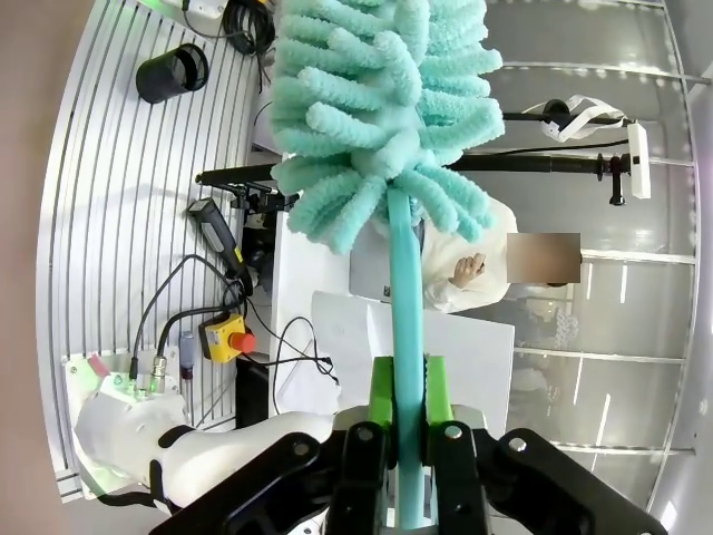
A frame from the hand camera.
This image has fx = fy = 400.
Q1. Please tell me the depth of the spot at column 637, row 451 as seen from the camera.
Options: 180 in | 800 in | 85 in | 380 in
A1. 85 in

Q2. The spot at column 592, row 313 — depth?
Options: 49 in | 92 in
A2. 92 in

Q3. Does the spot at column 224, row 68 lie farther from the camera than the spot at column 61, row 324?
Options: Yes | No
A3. Yes

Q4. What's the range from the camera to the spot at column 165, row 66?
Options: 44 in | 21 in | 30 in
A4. 21 in

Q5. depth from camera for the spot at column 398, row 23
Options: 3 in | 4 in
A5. 4 in

